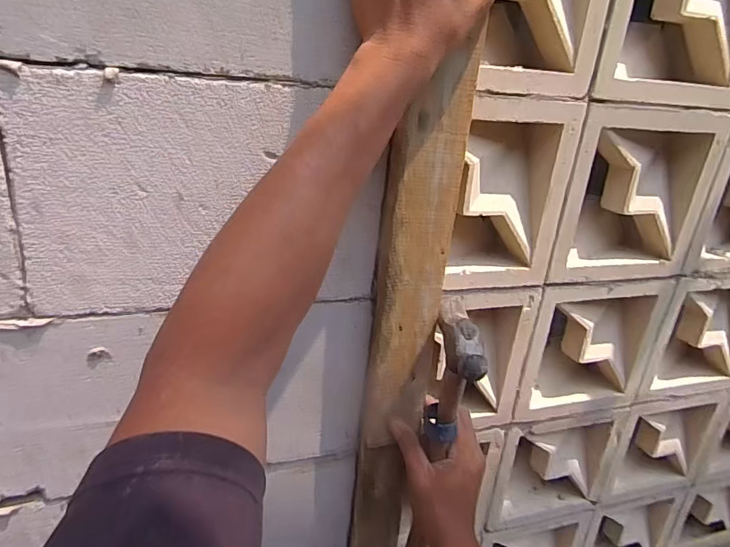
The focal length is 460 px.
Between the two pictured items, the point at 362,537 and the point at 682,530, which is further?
the point at 682,530

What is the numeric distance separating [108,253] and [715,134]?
2.033 ft

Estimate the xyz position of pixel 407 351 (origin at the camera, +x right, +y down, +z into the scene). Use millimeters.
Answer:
(42, 78, 480)

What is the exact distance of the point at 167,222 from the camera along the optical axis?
0.369 meters

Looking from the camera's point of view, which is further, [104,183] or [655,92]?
[655,92]

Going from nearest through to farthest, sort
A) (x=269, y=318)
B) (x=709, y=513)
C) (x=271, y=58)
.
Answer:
(x=269, y=318) < (x=271, y=58) < (x=709, y=513)

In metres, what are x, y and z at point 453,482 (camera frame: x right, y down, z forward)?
(0.085, 0.201, 0.473)

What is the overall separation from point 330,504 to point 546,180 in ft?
1.464

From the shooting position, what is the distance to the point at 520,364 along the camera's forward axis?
22.38 inches

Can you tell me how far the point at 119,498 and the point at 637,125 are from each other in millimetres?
529

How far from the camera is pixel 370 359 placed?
19.37 inches

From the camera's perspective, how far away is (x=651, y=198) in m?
0.541

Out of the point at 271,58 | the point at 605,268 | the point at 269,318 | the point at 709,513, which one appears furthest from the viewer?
the point at 709,513

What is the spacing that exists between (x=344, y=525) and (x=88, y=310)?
40.9 cm

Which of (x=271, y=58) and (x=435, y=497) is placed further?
(x=435, y=497)

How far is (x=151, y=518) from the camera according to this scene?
0.201 meters

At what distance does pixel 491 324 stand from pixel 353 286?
0.693 ft

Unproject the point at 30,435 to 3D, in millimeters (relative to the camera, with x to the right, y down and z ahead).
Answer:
(-307, 147, 417)

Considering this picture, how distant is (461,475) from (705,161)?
0.430 m

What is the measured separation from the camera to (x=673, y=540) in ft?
2.825

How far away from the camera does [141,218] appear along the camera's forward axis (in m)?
0.361

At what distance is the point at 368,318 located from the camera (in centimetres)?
47.4

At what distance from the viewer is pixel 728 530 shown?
0.885 meters
